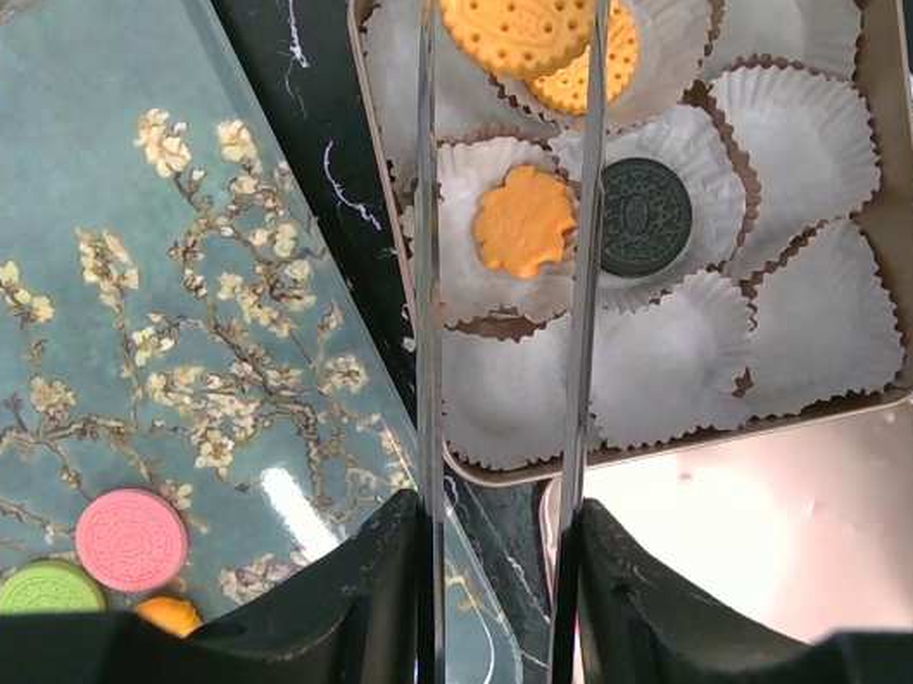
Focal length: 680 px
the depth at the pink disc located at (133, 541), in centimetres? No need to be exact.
28 cm
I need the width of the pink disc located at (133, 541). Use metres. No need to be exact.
0.05 m
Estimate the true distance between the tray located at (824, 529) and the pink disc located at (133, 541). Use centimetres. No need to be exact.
30 cm
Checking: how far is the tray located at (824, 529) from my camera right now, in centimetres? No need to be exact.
31 cm
